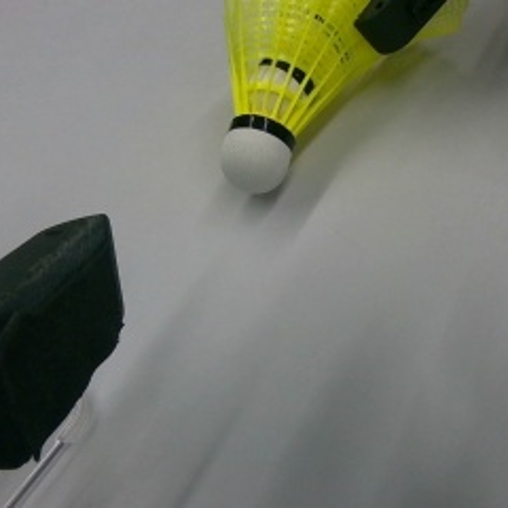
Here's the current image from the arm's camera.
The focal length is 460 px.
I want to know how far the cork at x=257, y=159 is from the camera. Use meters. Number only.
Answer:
0.175
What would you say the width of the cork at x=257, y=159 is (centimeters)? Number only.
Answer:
2.8
